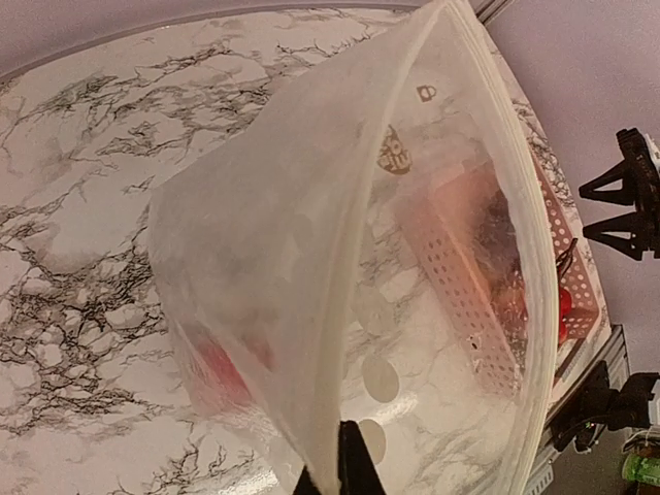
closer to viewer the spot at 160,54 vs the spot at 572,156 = spot at 160,54
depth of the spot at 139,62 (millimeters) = 324
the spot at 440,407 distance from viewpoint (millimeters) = 379
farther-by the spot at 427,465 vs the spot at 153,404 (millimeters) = 84
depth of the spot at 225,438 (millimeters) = 291
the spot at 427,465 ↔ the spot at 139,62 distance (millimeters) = 592
